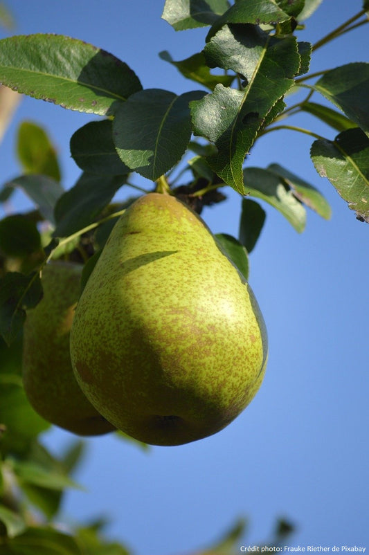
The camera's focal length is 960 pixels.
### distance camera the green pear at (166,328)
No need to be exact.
34 centimeters.

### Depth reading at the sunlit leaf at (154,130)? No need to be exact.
38 centimeters.

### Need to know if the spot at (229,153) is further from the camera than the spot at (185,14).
No.

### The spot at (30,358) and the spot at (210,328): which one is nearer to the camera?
The spot at (210,328).

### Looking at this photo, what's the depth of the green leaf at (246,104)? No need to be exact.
36 centimeters.

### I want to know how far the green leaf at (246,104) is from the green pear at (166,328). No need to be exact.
9 centimeters.

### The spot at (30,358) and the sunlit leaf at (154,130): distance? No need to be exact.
13 centimeters.

